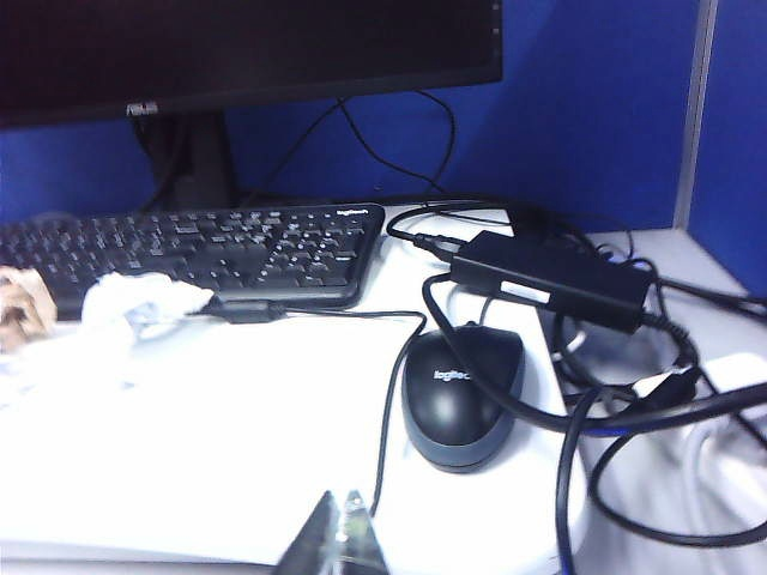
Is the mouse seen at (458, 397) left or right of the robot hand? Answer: right
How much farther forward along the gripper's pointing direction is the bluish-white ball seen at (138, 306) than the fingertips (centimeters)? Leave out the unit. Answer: 25.2
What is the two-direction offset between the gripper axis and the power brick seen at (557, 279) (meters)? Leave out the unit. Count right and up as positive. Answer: [0.117, -0.109]
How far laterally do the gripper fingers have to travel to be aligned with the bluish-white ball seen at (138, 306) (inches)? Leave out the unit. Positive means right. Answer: -6.8
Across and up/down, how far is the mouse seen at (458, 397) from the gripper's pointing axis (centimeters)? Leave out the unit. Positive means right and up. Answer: [3.8, -9.6]
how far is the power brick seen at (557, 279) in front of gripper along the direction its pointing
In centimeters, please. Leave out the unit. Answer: 25.9
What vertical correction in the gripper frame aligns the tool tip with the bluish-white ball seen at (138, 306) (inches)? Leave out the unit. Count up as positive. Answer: -5.1
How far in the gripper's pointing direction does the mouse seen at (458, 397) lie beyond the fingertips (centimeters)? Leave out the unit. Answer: 12.9
